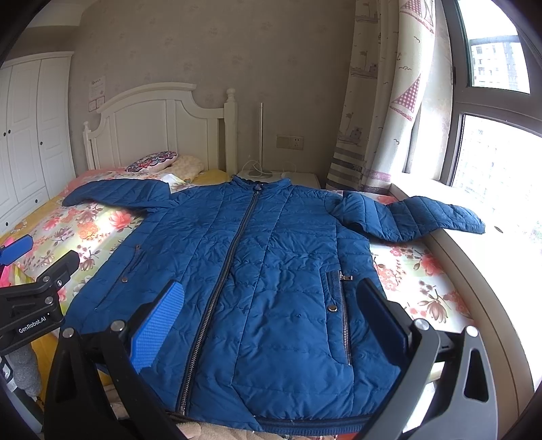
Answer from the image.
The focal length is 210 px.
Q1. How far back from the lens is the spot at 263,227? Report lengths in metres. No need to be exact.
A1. Roughly 0.45 meters.

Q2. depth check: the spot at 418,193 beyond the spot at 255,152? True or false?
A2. false

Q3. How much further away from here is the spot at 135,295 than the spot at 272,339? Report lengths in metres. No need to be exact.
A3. It's 0.04 meters deeper.

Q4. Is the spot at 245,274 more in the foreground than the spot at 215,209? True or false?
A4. true

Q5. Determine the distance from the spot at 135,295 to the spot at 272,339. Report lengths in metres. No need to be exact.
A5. Somewhere around 0.21 meters.

